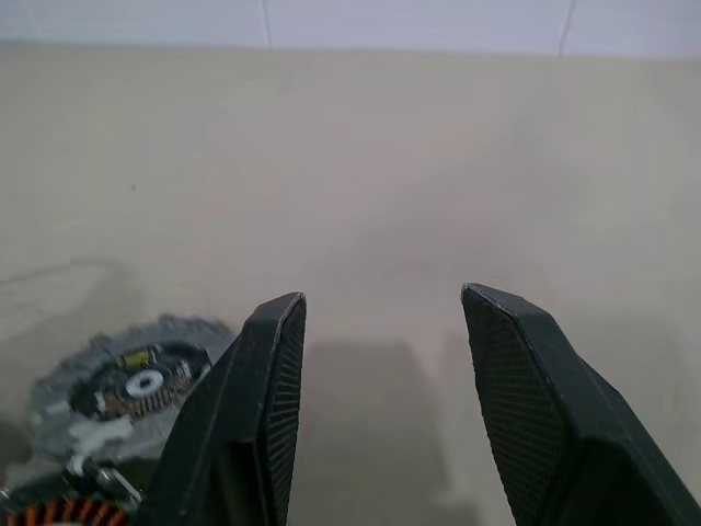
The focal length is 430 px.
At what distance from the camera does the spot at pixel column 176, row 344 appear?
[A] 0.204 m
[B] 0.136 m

A

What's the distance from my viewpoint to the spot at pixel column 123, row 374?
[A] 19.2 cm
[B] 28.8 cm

A

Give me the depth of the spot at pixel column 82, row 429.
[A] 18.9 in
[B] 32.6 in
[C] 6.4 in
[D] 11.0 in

C

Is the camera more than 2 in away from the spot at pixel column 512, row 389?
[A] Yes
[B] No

A

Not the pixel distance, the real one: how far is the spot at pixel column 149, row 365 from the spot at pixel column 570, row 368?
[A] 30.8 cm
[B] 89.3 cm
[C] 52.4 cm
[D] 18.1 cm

D

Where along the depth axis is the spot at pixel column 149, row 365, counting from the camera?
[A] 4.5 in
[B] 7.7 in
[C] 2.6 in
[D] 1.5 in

B

